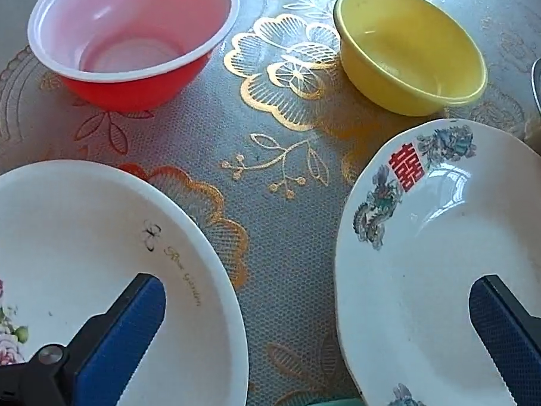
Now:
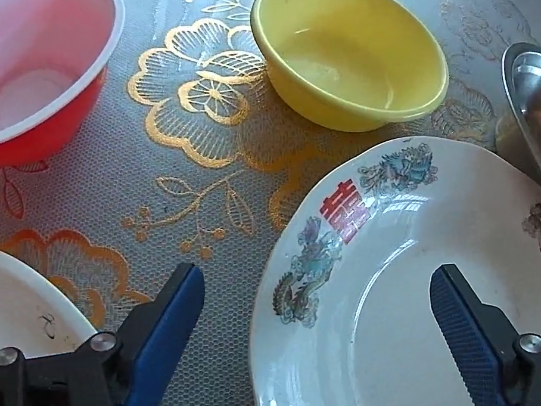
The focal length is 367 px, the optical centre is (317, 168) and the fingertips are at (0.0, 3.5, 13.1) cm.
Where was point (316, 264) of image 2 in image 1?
[384, 202]
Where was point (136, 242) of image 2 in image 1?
[231, 181]
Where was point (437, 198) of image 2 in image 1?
[475, 170]
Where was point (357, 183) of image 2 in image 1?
[415, 147]
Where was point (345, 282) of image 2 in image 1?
[403, 224]
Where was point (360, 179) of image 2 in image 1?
[418, 144]
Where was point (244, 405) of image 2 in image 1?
[311, 323]
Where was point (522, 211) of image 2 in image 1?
out of view
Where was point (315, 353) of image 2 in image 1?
[380, 272]
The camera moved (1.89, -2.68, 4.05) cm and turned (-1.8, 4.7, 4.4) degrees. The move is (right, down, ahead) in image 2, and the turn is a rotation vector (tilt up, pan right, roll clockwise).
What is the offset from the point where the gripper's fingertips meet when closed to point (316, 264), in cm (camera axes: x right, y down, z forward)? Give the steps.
Same point in image 1: (384, 202)
Lens distortion: small
With the camera's turn undone = (384, 202) rotated by (1.8, -4.7, -4.4) degrees = (355, 186)
Disparity in y = 186 - 264 = -78 px
Pixels from centre = 186 - 168 = 18 px
Depth = (focal length × move down - pixels from centre × move ahead) / disparity = (367 × (-2.68) - 18 × 4.05) / (-78) = (-983.56 - 72.9) / (-78) = -1056.46 / (-78) = 13.5 cm
Right of the camera = (x - centre x) × depth / focal length = (316 - 317) × 13.5 / 367 = 0.0 cm
Down from the camera = (y - centre y) × depth / focal length = (264 - 168) × 13.5 / 367 = 3.5 cm
Offset = (right, down, depth) - fingertips = (0.0, 3.5, 13.5) - (0.0, 3.5, 13.1) = (0.0, 0.0, 0.4) cm
If I closed now, would that point be between the fingertips? yes
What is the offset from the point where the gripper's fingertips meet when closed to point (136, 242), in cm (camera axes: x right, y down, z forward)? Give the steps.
Same point in image 1: (231, 181)
Lens distortion: too large to triangulate
Depth ≈ 14.1 cm
Right of the camera ≈ -7.8 cm
Down from the camera ≈ 3.2 cm
Offset = (right, down, depth) - fingertips = (-7.8, 3.2, 14.1) - (0.0, 3.5, 13.1) = (-7.8, -0.3, 1.0) cm
If I closed now, would that point be between the fingertips? no
